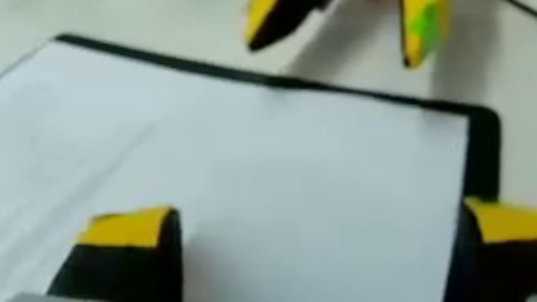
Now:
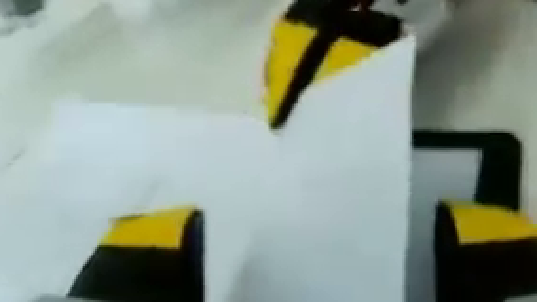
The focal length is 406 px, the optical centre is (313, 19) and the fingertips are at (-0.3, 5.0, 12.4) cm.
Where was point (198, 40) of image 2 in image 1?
out of view
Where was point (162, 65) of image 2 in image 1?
[141, 11]
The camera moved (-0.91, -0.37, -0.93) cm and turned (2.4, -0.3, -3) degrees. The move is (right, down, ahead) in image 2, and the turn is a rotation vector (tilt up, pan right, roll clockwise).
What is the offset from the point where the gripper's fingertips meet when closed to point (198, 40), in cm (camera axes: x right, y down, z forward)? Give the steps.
In image 1: out of view, so can't triangulate
Estimated depth ≈ 30.4 cm
Right of the camera ≈ -8.9 cm
Down from the camera ≈ 1.6 cm
From the fingertips = (right, down, depth) − fingertips = (-8.9, 1.6, 30.4) − (-0.3, 5.0, 12.4) = (-8.6, -3.4, 18.0) cm
Between the fingers? no
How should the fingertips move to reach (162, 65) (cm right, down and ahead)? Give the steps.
In image 1: (141, 11)
Lens distortion: too large to triangulate
Estimated depth ≈ 27.1 cm
Right of the camera ≈ -10.7 cm
Down from the camera ≈ 3.2 cm
From the fingertips = (right, down, depth) − fingertips = (-10.7, 3.2, 27.1) − (-0.3, 5.0, 12.4) = (-10.4, -1.8, 14.7) cm
Between the fingers? no
